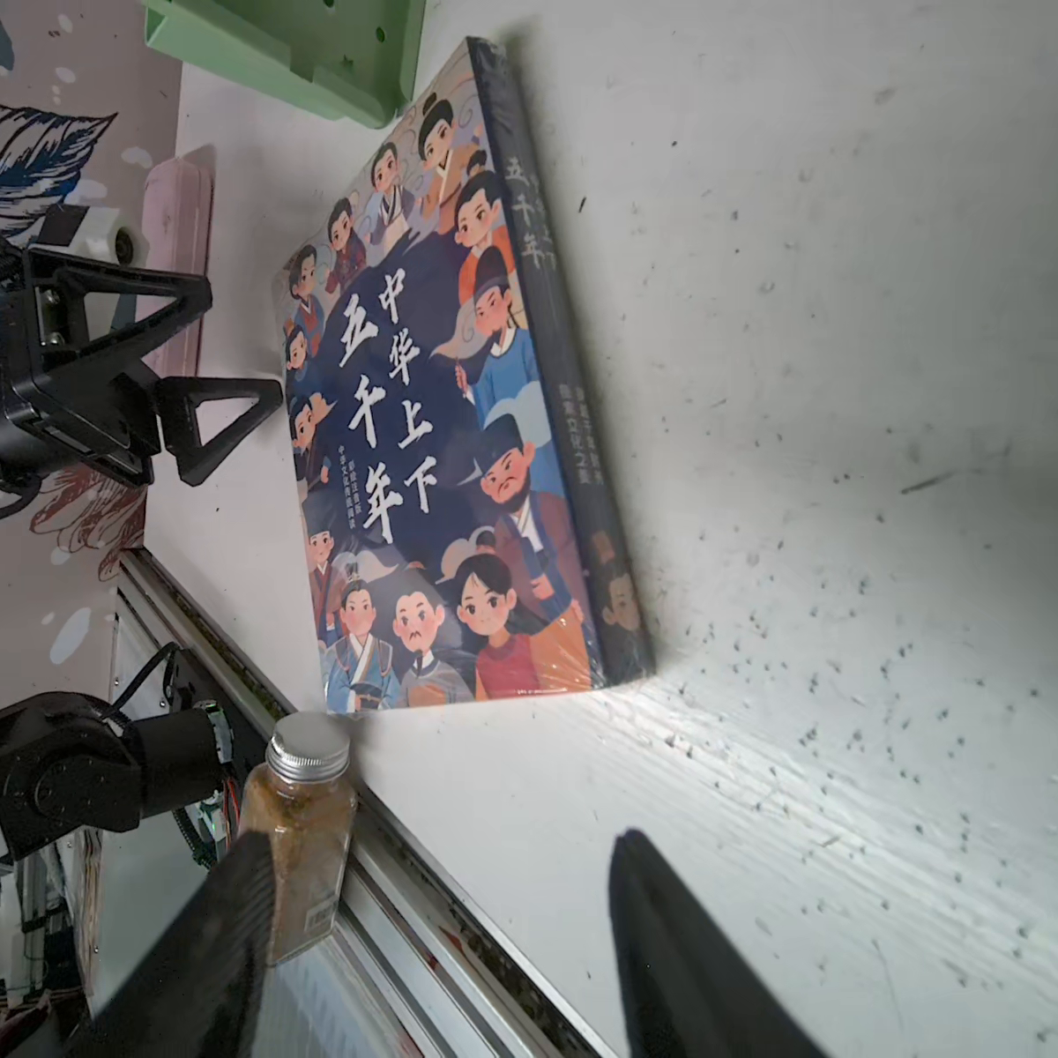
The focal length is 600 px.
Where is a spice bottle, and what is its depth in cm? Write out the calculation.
Pixel: (300, 795)
Opposite edges: (240, 828), (347, 847)
Apparent span = sqrt((347 - 240)^2 + (847 - 828)^2) = 109 px
Physical span ≈ 5.7 cm
Distance = focal length * physical span / apparent span = 600 * 5.7 / 109 = 31.4 cm
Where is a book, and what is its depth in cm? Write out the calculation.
Pixel: (465, 548)
Opposite edges: (368, 162), (494, 698)
Apparent span = sqrt((494 - 368)^2 + (698 - 162)^2) = 551 px
Physical span ≈ 23.2 cm
Distance = focal length * physical span / apparent span = 600 * 23.2 / 551 = 25.3 cm
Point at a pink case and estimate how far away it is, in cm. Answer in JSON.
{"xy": [176, 185], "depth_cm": 46.5}
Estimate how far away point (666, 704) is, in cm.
20.0
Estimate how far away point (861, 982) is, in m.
0.16
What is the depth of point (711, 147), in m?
0.19
